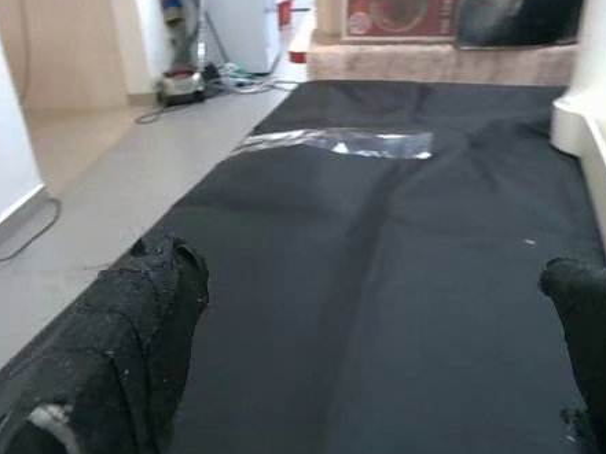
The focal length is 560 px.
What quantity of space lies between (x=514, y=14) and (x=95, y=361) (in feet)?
2.939

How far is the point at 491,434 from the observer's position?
19.3cm

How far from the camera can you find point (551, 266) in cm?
10.5

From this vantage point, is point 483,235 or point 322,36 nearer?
point 483,235

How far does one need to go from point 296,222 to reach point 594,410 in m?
0.262

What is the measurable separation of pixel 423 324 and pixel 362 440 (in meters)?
0.069

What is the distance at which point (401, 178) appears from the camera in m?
0.389

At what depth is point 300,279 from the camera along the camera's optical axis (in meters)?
0.287

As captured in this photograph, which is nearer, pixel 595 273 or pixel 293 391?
pixel 595 273

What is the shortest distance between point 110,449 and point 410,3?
2.904ft

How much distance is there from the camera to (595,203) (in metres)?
0.336

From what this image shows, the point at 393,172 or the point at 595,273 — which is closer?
the point at 595,273

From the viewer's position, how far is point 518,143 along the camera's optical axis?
17.34 inches

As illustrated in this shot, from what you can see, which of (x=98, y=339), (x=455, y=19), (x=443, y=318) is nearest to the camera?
(x=98, y=339)

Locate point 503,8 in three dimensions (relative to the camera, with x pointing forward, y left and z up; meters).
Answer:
(0.812, -0.306, 0.334)

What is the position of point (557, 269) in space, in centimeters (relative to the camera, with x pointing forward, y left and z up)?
(10.3, -4.8, -0.8)

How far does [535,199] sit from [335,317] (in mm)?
174

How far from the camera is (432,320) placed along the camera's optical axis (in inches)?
9.86

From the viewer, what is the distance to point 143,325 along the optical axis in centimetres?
7.6

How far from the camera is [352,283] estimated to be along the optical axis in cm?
28.0

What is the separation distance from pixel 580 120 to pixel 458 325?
253 mm

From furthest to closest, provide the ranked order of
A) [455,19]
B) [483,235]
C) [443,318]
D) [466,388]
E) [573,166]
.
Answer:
[455,19] > [573,166] > [483,235] > [443,318] > [466,388]

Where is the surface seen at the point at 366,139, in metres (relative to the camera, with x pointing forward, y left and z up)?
(0.457, -0.053, 0.073)
